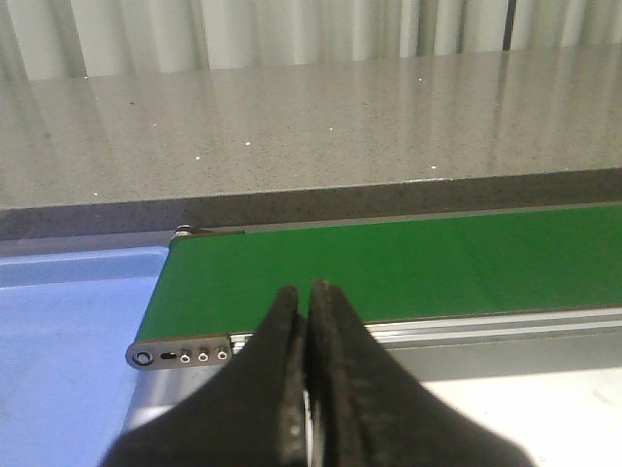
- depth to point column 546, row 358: 16.6 inches
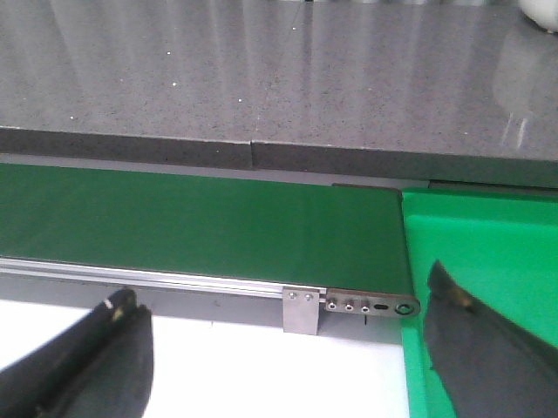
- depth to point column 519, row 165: 19.5 inches
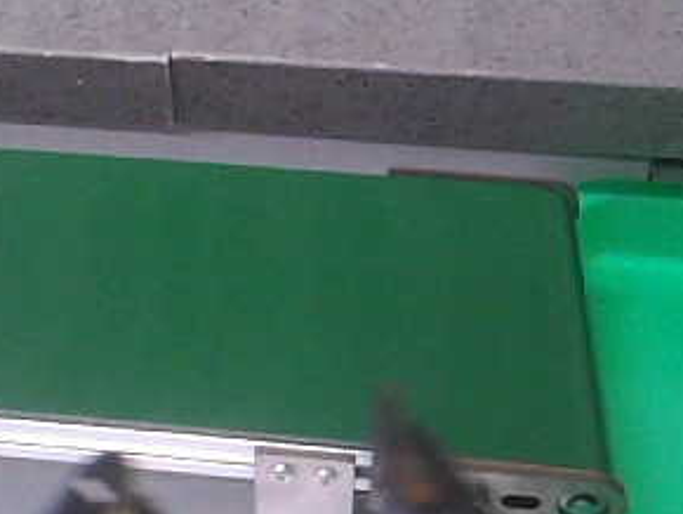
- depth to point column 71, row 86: 20.8 inches
